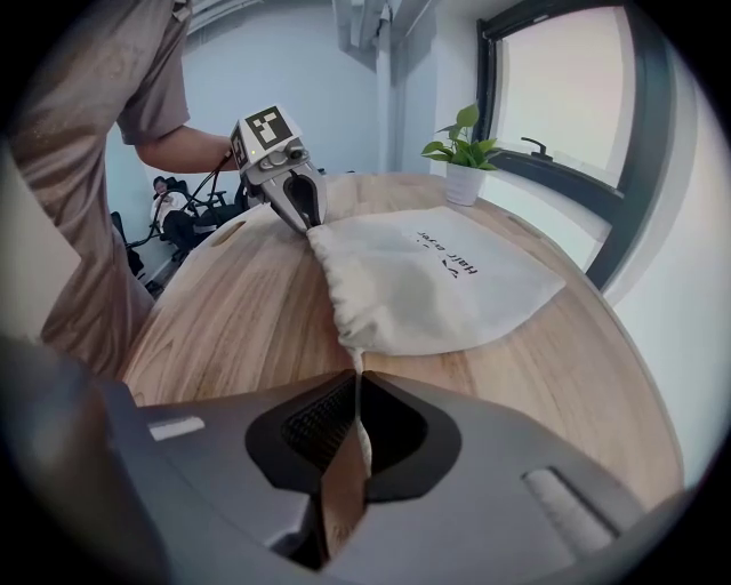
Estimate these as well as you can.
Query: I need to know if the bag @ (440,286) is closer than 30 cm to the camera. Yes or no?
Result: Yes.
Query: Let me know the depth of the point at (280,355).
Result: Approximately 12.5 cm.
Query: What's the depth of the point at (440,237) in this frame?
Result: Approximately 24.0 cm.
